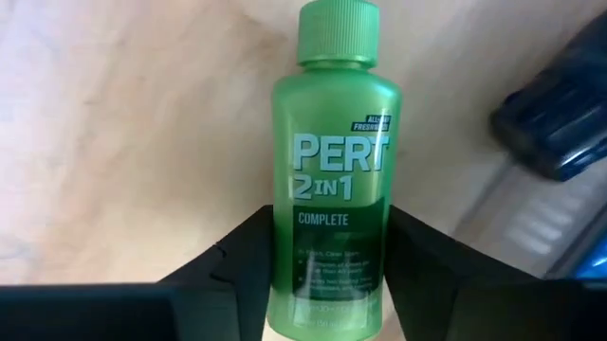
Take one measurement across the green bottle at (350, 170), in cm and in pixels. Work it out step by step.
True span ≈ 3.3 cm
Edge pixels: (274, 169), (392, 171)
Span in pixels = √((392 − 274)² + (171 − 169)²) = 118 px
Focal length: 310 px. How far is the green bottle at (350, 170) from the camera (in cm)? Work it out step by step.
Distance = focal length × true span ÷ span in pixels = 310 × 3.3 ÷ 118 = 8.7 cm
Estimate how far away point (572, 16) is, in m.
0.097
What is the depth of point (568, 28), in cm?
9.8
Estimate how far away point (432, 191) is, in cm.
11.1
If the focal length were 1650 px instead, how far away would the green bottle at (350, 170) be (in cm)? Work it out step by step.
Distance = focal length × true span ÷ span in pixels = 1650 × 3.3 ÷ 118 = 46.1 cm
